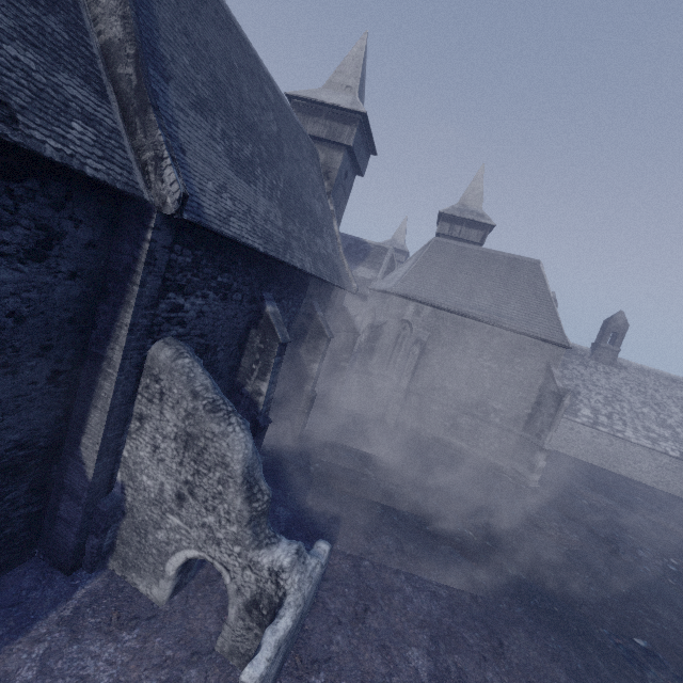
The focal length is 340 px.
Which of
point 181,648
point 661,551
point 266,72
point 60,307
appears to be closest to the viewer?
point 60,307

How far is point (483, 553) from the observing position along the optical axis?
1120 centimetres

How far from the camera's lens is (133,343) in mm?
5969

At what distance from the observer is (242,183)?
8.55 m

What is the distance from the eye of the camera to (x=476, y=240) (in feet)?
88.5

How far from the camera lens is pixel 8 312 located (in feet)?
15.1

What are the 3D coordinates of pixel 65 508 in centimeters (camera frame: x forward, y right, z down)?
(631, -510, 309)

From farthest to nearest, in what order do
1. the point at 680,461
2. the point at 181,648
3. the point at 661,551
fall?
the point at 680,461 → the point at 661,551 → the point at 181,648

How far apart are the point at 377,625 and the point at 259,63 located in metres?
16.6

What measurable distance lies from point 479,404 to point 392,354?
19.2 ft

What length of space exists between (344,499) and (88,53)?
12375mm

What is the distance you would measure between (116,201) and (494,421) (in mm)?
19378

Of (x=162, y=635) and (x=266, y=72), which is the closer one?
(x=162, y=635)

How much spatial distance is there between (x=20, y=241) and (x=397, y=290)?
18.5m

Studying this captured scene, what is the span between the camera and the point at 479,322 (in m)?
19.4

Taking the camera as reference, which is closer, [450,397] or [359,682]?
[359,682]

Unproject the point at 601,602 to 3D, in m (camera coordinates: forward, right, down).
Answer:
(10.67, 8.12, 8.15)

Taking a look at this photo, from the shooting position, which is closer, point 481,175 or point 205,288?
point 205,288

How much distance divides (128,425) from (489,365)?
696 inches

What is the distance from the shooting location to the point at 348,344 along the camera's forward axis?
60.9ft

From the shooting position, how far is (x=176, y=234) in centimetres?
604

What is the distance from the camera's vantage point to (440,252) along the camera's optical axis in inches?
891

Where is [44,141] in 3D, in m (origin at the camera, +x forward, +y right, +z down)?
(3.95, -3.43, -2.31)
